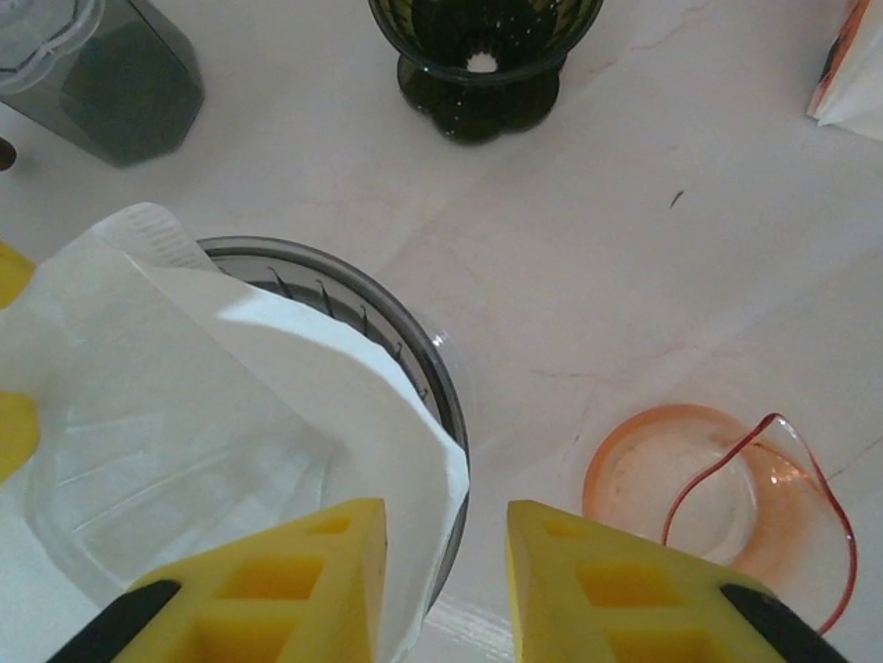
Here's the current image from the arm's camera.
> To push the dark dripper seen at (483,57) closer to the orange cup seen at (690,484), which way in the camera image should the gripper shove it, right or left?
right
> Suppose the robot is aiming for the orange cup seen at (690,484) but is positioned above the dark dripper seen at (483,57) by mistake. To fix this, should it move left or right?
right
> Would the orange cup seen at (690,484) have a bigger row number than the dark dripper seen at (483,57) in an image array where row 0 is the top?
yes
